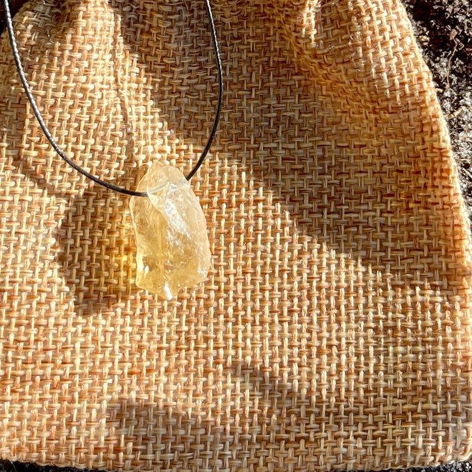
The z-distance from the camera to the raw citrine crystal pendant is 19.2 cm.
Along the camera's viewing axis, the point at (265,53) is 20.6 cm out.
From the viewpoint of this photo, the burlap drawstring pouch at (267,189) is 20.2 cm away.
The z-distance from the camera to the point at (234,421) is 19.5 cm.
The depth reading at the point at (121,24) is 20.4 cm.
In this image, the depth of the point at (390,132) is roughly 19.9 cm.
